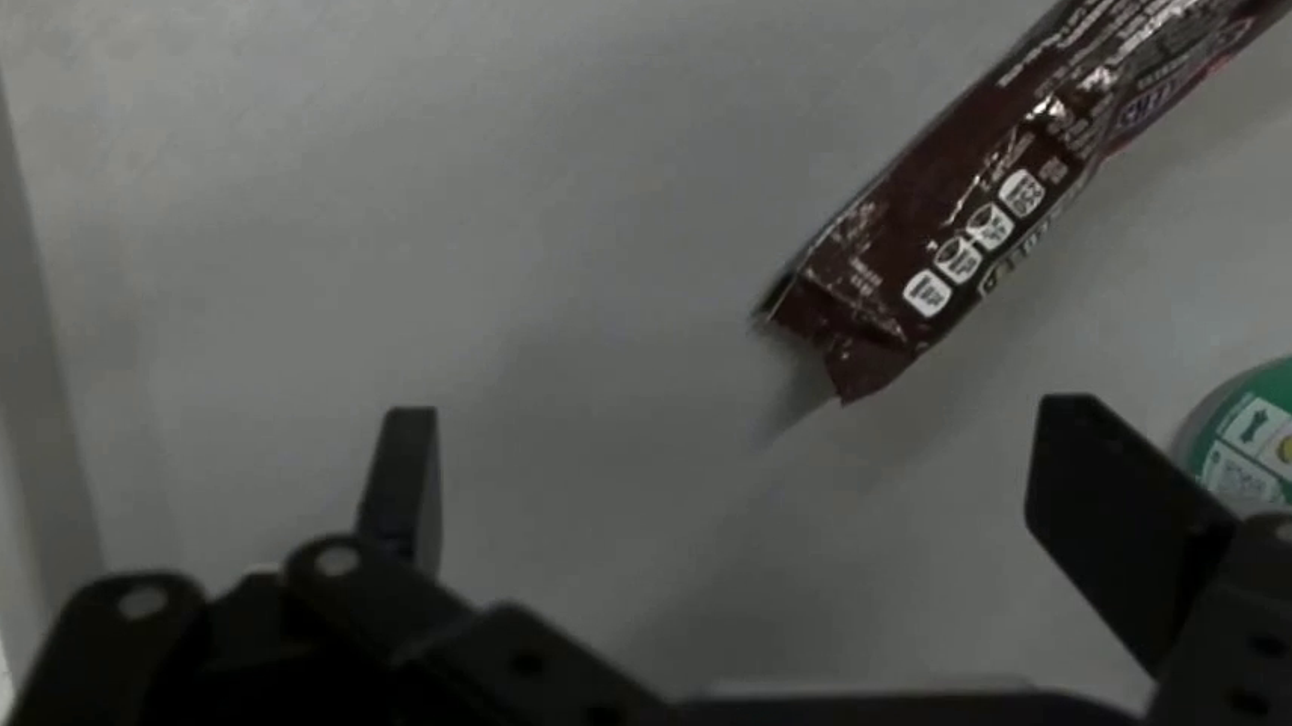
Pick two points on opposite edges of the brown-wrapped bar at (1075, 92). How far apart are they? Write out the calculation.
True span ~ 2.8 cm
Edge pixels: (1025, 38), (1124, 144)
Span in pixels = sqrt((1124 - 1025)**2 + (144 - 38)**2) = 145 px
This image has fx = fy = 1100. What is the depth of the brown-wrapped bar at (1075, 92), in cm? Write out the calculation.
Depth = focal length * true span / span in pixels = 1100 * 2.8 / 145 = 21.2 cm
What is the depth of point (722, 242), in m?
0.241
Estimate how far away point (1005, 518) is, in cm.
26.3
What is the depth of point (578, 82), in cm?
22.9
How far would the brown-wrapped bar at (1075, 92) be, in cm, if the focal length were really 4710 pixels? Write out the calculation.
Depth = focal length * true span / span in pixels = 4710 * 2.8 / 145 = 91.0 cm
